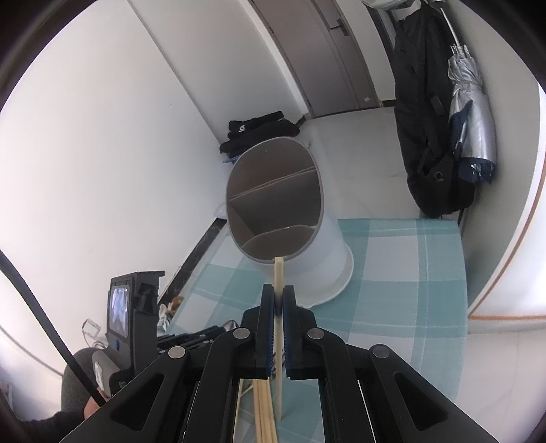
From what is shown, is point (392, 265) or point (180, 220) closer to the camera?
point (392, 265)

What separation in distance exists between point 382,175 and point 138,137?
1312 millimetres

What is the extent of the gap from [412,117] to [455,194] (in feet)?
0.57

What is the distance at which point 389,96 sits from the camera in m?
1.62

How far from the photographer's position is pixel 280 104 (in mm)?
1837

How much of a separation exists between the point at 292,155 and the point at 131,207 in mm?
978

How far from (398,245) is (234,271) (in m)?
0.27

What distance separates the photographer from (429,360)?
14.1 centimetres

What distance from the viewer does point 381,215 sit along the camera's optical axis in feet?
2.71

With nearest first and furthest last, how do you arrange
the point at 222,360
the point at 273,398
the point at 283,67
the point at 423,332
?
1. the point at 222,360
2. the point at 423,332
3. the point at 273,398
4. the point at 283,67

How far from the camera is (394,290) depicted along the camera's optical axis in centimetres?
21.7

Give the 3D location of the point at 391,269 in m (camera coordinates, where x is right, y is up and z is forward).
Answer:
(0.142, -0.040, 0.236)

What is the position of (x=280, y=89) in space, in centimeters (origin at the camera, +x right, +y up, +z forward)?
(1.9, 155.8, 183.0)

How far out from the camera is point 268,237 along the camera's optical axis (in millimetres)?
209

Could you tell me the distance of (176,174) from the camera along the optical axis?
3.412 feet

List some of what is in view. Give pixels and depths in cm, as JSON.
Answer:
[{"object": "holder", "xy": [276, 198], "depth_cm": 22.0}]

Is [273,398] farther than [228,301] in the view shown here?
No

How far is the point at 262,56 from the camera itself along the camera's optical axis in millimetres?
1555
